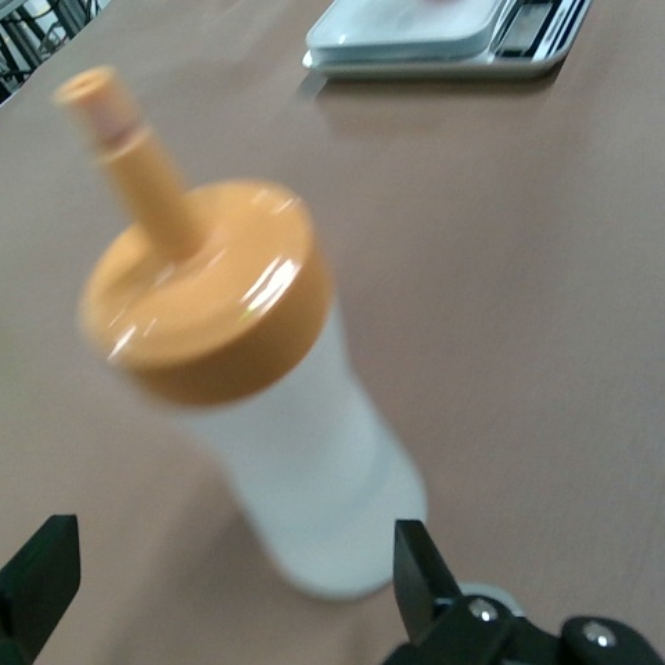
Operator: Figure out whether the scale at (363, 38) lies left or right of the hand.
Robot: right
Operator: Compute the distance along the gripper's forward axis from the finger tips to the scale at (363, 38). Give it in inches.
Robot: about 10.8 inches
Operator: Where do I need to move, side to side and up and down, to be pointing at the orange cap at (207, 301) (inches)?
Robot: left 0.1 inches; up 2.9 inches
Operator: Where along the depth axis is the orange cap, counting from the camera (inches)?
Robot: about 4.0 inches
